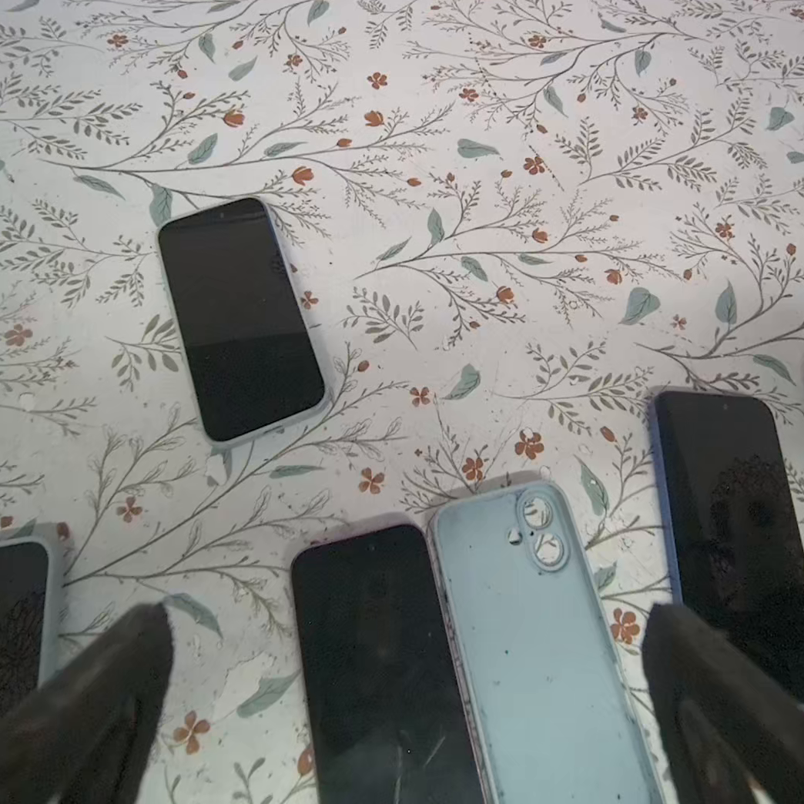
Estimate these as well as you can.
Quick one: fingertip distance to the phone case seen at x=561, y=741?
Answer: 209 mm.
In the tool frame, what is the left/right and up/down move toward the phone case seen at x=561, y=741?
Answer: Right 75 mm / down 180 mm.
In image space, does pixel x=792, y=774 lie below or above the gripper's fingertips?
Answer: Below.
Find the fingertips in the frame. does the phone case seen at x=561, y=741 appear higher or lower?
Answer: Lower.
